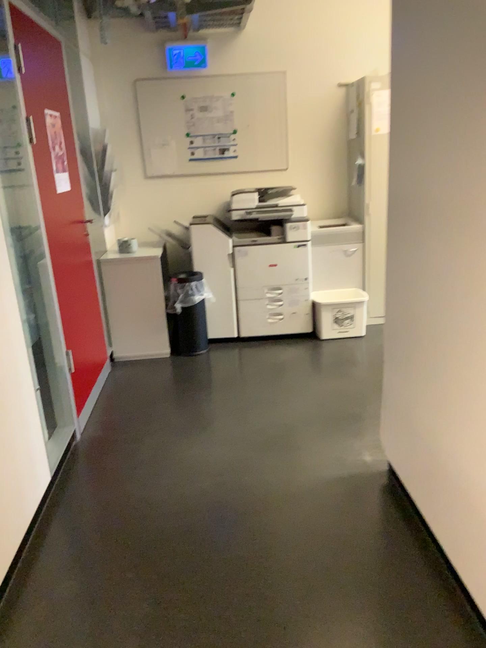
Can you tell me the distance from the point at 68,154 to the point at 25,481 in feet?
5.95

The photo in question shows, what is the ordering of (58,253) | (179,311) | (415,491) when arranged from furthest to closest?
(179,311), (58,253), (415,491)

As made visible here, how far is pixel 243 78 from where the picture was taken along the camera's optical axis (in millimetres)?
4340

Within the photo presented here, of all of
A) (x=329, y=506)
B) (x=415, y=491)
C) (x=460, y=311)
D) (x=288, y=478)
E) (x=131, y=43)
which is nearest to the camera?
(x=460, y=311)

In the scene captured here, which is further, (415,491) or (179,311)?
(179,311)

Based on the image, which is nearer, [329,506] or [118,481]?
[329,506]

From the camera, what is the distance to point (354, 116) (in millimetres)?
4445

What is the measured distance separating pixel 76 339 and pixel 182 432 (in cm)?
77

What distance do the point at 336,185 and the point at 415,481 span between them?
315 centimetres

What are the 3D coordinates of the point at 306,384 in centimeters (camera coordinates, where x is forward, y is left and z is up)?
(338, -40, -43)

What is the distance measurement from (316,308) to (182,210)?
145 cm

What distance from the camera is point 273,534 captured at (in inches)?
81.4

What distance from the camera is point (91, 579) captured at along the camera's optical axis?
6.23 feet

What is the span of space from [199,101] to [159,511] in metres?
3.32

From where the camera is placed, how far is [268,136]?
14.7 ft

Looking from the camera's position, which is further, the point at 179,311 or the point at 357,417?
the point at 179,311

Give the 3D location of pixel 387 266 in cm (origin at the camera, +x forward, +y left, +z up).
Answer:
(200, -54, 19)

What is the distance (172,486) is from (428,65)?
192 cm

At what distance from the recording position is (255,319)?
4195mm

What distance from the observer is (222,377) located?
3590mm

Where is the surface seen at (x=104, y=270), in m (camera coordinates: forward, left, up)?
(3.88, 0.99, 0.33)

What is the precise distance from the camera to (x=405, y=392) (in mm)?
2068

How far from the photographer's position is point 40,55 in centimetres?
282
